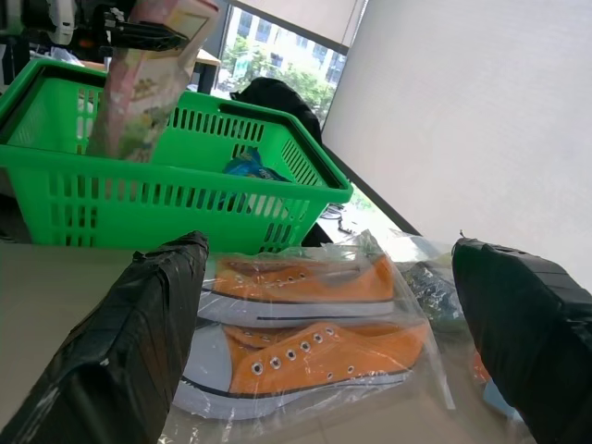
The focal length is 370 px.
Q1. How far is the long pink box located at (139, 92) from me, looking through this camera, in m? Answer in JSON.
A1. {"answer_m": 0.378}

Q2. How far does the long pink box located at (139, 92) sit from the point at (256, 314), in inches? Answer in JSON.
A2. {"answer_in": 10.1}

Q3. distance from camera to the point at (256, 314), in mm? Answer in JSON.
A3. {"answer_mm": 327}

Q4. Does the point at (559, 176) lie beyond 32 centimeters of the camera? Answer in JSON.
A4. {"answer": true}

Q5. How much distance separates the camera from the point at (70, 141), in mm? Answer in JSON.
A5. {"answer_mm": 519}

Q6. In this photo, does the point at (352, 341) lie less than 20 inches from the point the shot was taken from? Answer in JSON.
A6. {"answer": true}

